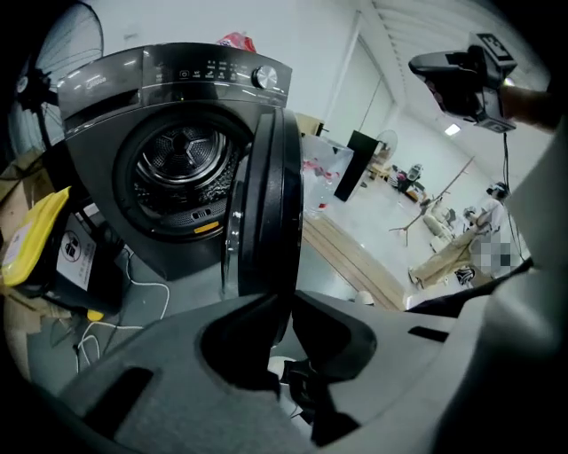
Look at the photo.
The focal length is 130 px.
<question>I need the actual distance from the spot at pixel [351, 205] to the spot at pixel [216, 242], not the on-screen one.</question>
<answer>Just about 2.13 m.</answer>
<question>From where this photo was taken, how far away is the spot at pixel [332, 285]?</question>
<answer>Somewhere near 0.79 m.</answer>
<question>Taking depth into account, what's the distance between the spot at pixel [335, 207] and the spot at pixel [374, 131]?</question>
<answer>The distance is about 3.28 m.</answer>
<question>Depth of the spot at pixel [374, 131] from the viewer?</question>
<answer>The depth is 2.96 m.</answer>
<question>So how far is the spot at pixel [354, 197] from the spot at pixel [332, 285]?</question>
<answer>2.09 m or so.</answer>
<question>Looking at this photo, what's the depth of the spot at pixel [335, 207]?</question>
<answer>The depth is 1.91 m.</answer>
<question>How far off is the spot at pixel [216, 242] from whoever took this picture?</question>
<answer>Depth: 0.59 m.</answer>
